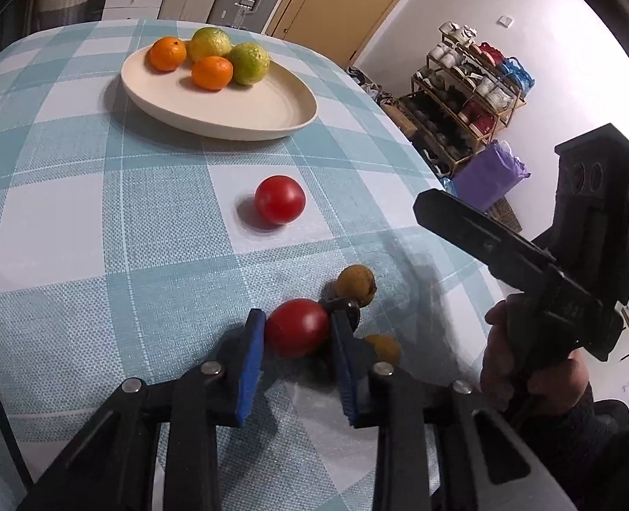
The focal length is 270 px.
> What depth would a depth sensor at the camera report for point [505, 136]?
1493 mm
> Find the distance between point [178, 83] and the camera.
226 mm
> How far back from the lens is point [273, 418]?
131 mm
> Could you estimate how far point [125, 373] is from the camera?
103 mm
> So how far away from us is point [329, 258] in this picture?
213 mm
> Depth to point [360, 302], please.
185 mm
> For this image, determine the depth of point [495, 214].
1656 mm
